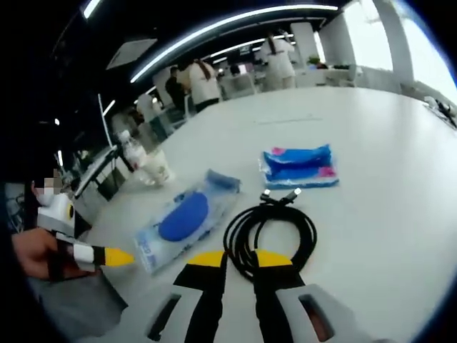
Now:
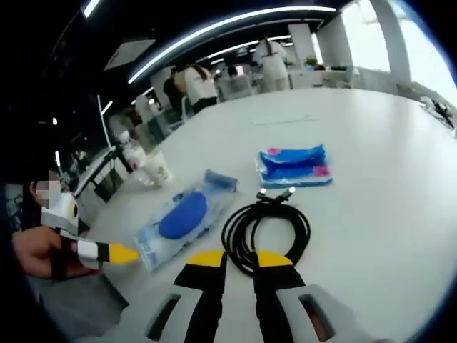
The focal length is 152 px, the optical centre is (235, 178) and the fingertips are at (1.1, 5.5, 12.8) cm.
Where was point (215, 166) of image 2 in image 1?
[217, 166]
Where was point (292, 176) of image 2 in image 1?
[297, 177]
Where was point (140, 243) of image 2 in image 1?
[140, 245]
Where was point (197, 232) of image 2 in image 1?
[198, 235]
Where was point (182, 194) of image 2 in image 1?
[183, 195]
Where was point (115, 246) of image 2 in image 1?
[111, 250]
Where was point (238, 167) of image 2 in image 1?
[240, 166]
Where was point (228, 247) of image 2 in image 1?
[231, 252]
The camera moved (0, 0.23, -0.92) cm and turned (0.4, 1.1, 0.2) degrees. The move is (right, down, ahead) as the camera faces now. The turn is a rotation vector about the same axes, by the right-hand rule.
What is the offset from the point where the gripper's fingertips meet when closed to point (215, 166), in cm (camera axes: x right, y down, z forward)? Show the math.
Same point in image 1: (217, 166)
Lens distortion: small
Without the rotation = (217, 166) rotated by (-0.4, -1.1, -0.2) degrees = (214, 167)
Disparity in x = 214 - 215 = -1 px, too small to triangulate
Estimated depth ≈ 36.0 cm
Right of the camera ≈ -4.8 cm
Down from the camera ≈ -2.7 cm
From the fingertips = (right, down, depth) - fingertips = (-4.8, -2.7, 36.0) - (1.1, 5.5, 12.8) = (-5.9, -8.2, 23.2) cm
Would closing now pinch that exact spot? no
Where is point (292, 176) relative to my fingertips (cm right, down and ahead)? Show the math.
Same point in image 1: (297, 177)
Lens distortion: small
Without the rotation = (297, 177) rotated by (-0.4, -1.1, -0.2) degrees = (294, 178)
Disparity in x = 294 - 292 = 2 px, too small to triangulate
Estimated depth ≈ 24.7 cm
Right of the camera ≈ 9.8 cm
Down from the camera ≈ -0.2 cm
From the fingertips = (right, down, depth) - fingertips = (9.8, -0.2, 24.7) - (1.1, 5.5, 12.8) = (8.7, -5.7, 11.9) cm
Would closing now pinch that exact spot? no
